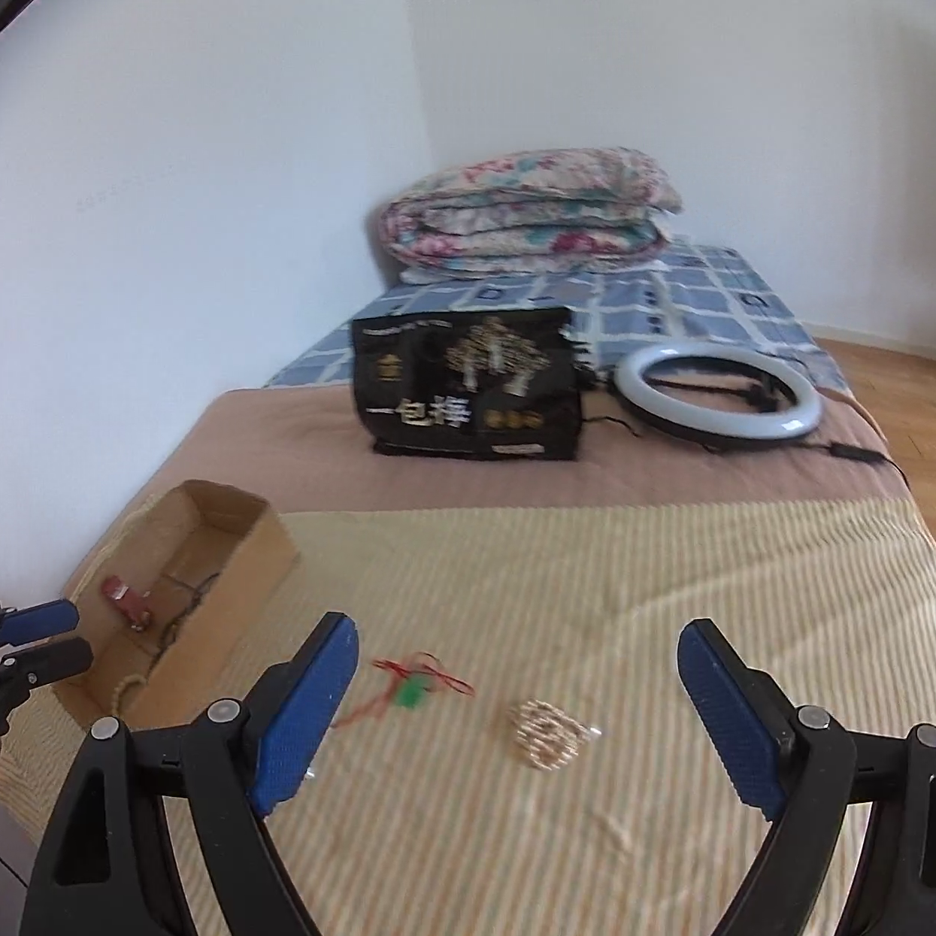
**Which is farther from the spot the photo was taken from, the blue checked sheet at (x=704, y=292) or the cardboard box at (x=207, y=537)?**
blue checked sheet

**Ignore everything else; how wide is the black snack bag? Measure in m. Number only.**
0.147

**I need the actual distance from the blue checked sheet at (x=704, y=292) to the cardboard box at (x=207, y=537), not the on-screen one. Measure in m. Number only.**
1.014

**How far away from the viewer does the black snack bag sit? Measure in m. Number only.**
0.449

